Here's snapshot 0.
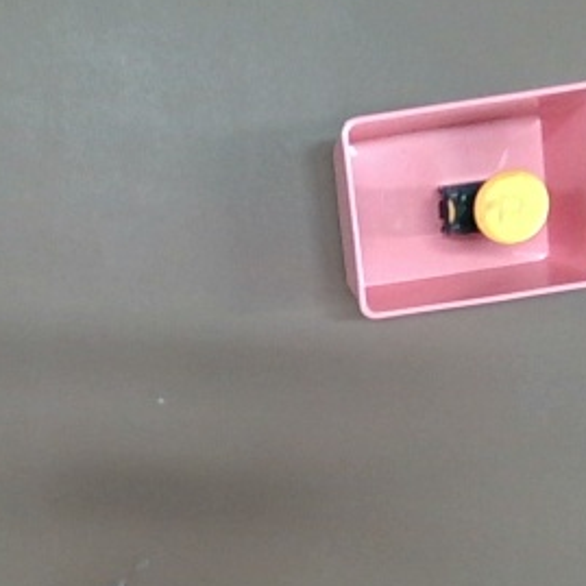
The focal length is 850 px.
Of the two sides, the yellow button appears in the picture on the right.
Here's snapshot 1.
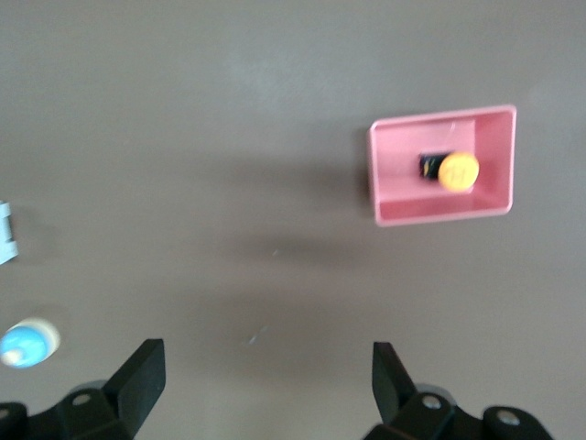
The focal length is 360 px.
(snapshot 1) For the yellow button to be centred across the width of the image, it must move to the left.
